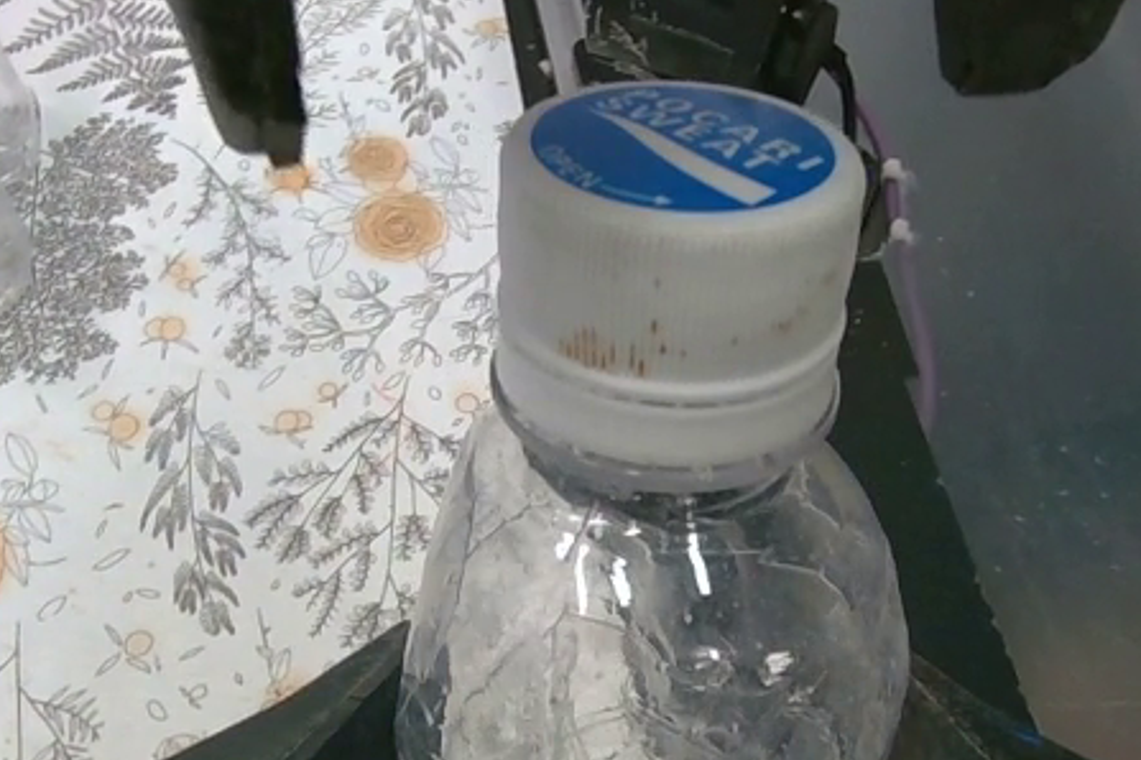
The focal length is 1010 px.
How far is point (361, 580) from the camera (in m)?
0.363
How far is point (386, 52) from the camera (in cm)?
48.3
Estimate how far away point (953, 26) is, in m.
0.081
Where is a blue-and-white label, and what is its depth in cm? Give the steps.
Location: (652, 146)
Edges: (532, 147), (833, 147)
Apparent span = 833 - 532 = 301 px
Physical span ≈ 2.4 cm
Depth = focal length × physical span / apparent span = 1010 × 2.4 / 301 = 8.1 cm
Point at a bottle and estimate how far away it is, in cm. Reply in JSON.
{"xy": [657, 661], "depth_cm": 9.5}
